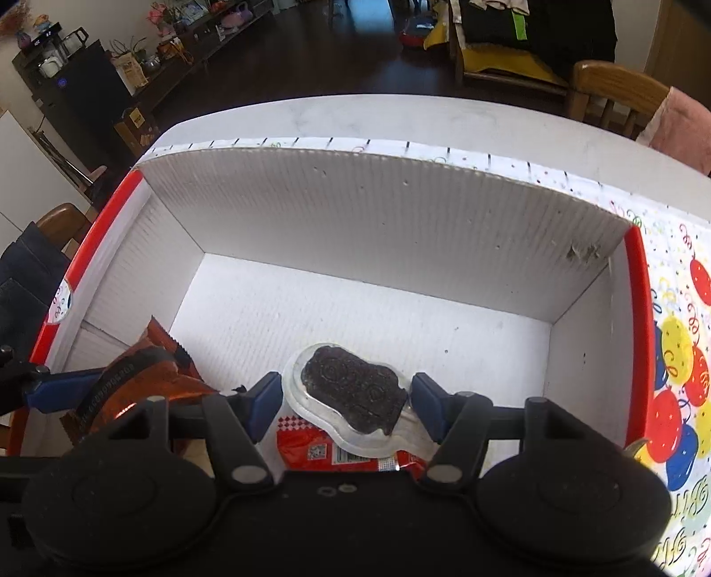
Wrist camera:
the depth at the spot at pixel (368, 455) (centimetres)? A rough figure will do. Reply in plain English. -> In this image, the depth of the spot at pixel (368, 455) is roughly 14 cm.
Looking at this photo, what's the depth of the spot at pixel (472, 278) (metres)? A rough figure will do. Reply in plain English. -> Looking through the camera, the spot at pixel (472, 278) is about 0.18 m away.
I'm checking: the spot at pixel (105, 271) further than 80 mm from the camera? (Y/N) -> Y
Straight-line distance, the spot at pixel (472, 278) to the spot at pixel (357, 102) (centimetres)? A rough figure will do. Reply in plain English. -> Between the spot at pixel (472, 278) and the spot at pixel (357, 102), the distance is 27 cm.
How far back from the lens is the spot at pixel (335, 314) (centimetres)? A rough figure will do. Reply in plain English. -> Looking through the camera, the spot at pixel (335, 314) is about 22 cm away.
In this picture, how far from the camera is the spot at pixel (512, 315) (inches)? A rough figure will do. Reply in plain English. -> From where the picture was taken, the spot at pixel (512, 315) is about 8 in away.
